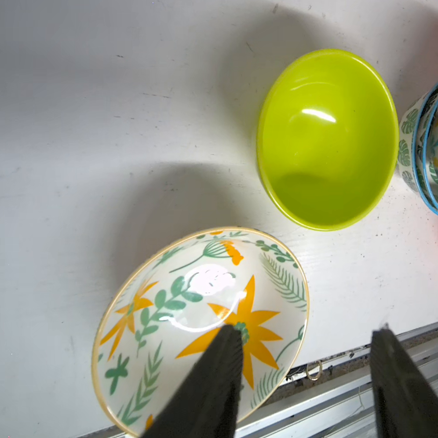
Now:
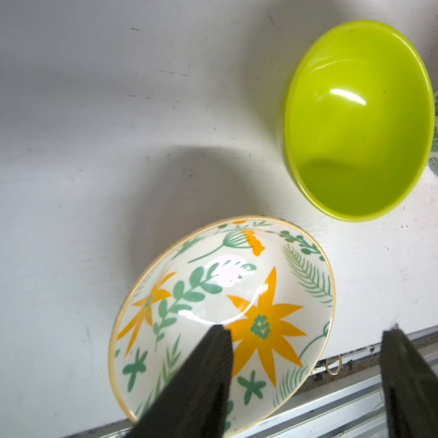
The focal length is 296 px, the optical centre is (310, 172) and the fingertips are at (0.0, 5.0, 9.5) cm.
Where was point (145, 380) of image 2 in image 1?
[127, 384]
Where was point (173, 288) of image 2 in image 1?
[155, 297]
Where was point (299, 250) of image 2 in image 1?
[274, 258]
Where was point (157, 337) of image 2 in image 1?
[139, 344]
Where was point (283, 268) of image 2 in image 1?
[261, 276]
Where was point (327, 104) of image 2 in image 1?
[300, 123]
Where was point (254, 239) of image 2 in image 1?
[233, 248]
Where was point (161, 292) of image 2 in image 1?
[143, 301]
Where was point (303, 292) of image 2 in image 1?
[280, 298]
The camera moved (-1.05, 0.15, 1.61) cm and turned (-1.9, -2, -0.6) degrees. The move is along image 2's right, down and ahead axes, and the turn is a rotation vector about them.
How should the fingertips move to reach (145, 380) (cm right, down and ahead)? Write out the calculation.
In image 1: (127, 384)
Lens distortion: small, but non-square pixels can throw off triangulation
Depth by eye ~ 15.3 cm
Right of the camera ~ -8.5 cm
Down from the camera ~ 10.1 cm
Offset = (right, down, depth) - fingertips = (-8.5, 10.1, 15.3) - (0.0, 5.0, 9.5) = (-8.5, 5.1, 5.8) cm
Between the fingers? no
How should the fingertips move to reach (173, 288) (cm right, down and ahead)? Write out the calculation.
In image 1: (155, 297)
Lens distortion: small
Without the rotation = (155, 297) rotated by (1.9, 2, 0.6) degrees = (169, 282)
Disparity in y = 282 - 288 = -6 px, too small to triangulate
Depth by eye ~ 18.4 cm
Right of the camera ~ -8.5 cm
Down from the camera ~ 6.7 cm
Offset = (right, down, depth) - fingertips = (-8.5, 6.7, 18.4) - (0.0, 5.0, 9.5) = (-8.5, 1.7, 8.9) cm
Between the fingers? no
